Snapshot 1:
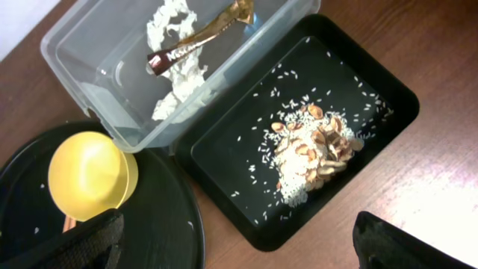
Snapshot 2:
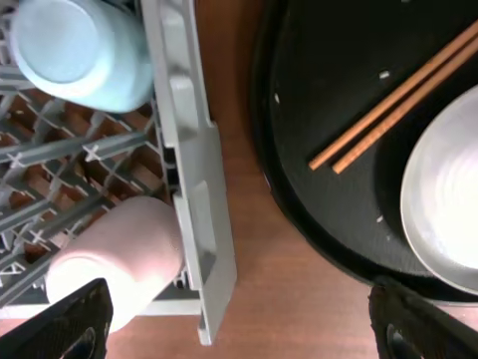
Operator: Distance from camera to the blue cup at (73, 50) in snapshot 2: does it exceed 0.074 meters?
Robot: Yep.
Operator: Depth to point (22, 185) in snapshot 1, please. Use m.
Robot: The camera is 0.394 meters from point (22, 185) in snapshot 1.
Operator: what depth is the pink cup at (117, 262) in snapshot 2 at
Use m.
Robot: 0.186 meters from the camera.
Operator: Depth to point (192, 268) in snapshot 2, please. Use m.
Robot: It's 0.210 meters away.
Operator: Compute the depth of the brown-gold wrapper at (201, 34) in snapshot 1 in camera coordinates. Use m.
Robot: 0.342 meters or so.
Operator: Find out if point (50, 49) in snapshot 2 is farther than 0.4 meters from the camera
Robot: Nope.
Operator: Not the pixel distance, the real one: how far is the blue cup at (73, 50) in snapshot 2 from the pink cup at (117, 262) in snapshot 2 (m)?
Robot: Around 0.118 meters.
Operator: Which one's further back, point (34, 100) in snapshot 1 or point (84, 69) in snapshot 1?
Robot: Point (34, 100) in snapshot 1 lies farther out.
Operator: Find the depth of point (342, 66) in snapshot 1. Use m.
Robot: I'd estimate 0.342 meters.
